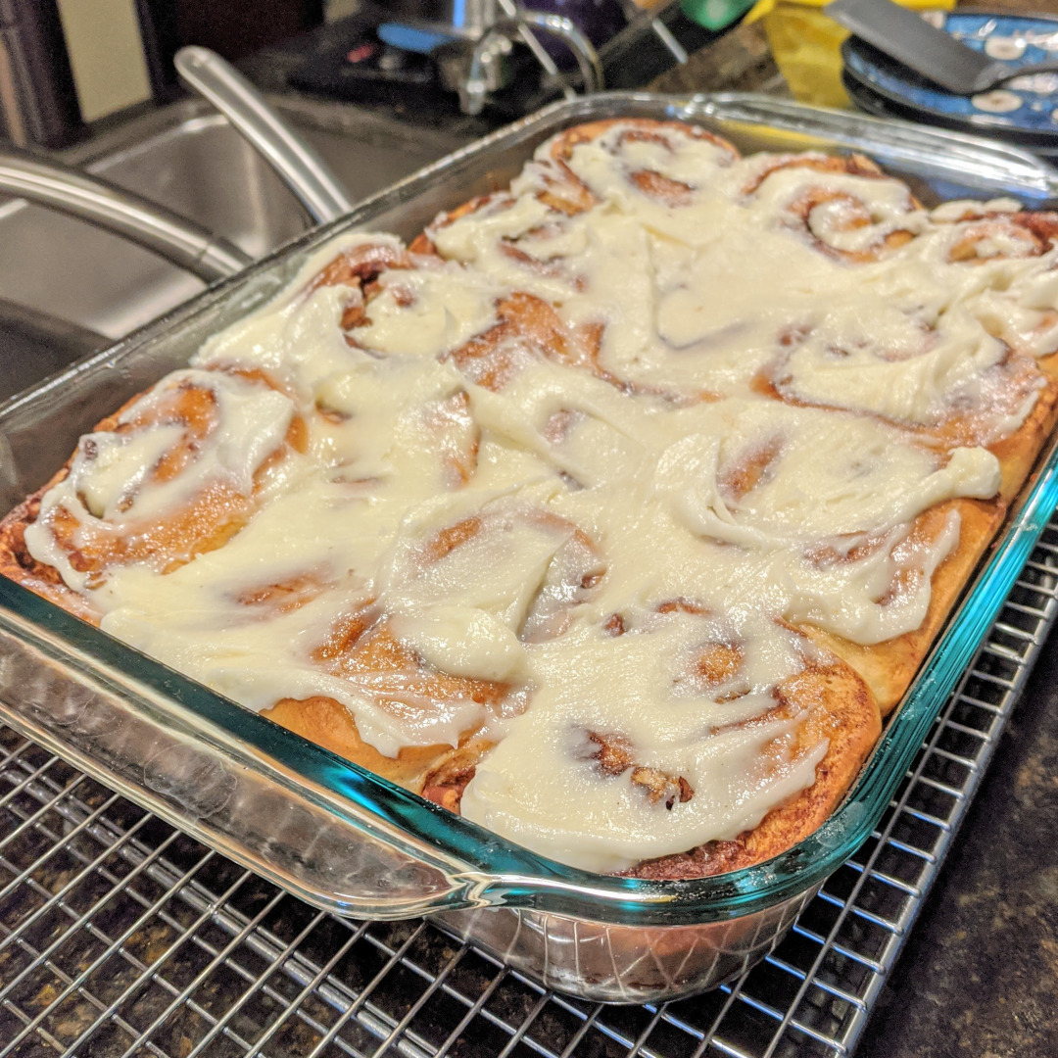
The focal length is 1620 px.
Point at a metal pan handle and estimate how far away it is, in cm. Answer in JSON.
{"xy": [264, 131], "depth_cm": 81.4}
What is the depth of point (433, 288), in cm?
72.7
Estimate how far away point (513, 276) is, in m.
0.743
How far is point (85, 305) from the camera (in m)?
0.921
